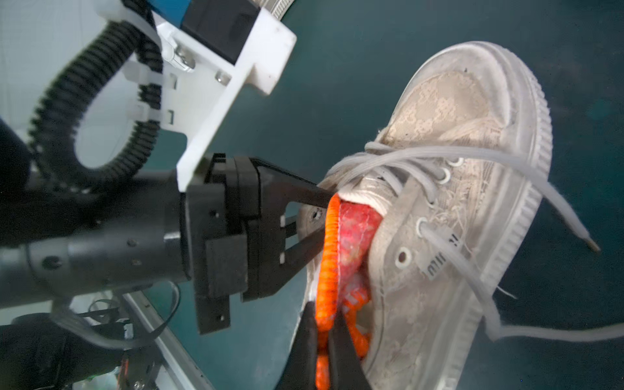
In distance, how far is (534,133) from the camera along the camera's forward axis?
0.11 meters

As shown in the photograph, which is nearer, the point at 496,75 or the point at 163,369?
the point at 496,75

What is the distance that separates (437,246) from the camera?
0.11 metres

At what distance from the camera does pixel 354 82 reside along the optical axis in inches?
10.49

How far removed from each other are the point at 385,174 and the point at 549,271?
12.8cm

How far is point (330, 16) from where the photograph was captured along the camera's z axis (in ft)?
1.06

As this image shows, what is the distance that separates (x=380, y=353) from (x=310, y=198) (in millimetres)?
84

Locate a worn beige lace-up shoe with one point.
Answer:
(456,118)

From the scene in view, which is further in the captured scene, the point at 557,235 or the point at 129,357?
the point at 129,357

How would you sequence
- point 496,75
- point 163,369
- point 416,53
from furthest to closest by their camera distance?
point 163,369 > point 416,53 > point 496,75

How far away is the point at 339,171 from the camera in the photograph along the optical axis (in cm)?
15.4

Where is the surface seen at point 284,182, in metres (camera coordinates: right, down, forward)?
(-0.017, -0.005, 0.127)

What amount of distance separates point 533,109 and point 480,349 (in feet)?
0.48

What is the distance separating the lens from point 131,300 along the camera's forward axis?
0.37 m

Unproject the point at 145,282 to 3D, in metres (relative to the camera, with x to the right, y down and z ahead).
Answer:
(-0.088, 0.044, 0.113)

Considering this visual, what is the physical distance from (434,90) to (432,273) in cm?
11.2

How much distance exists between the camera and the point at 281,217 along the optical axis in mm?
126

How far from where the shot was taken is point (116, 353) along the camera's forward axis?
12.41 inches
